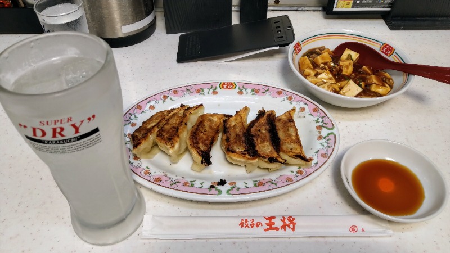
The object referred to as the oval floral plate is roughly 0.216 m long.
Physically, the chopsticks in paper wrapper is about 0.221 m in length.
The longest visible dimension of the small white sauce dish is 0.108 m.
Taking its longest dimension, the ceramic bowl of mapo tofu measures about 0.151 m.
Of the ceramic bowl of mapo tofu and the chopsticks in paper wrapper, the one nearer the lens is the chopsticks in paper wrapper.
